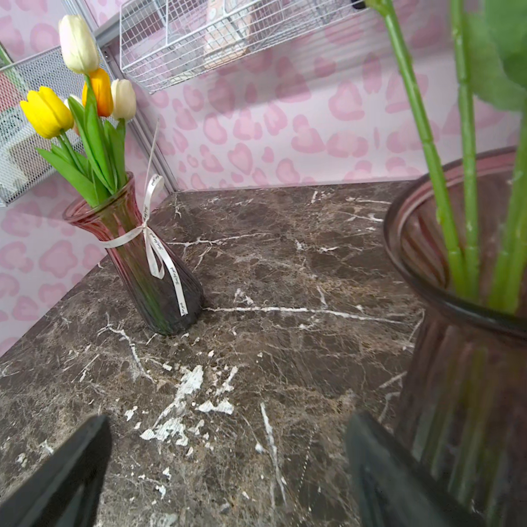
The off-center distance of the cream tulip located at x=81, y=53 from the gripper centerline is 14.2 centimeters to the left.
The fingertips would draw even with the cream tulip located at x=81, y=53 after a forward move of 27.9 centimeters.
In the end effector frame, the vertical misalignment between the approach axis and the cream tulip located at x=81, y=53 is 13.1 centimeters up.
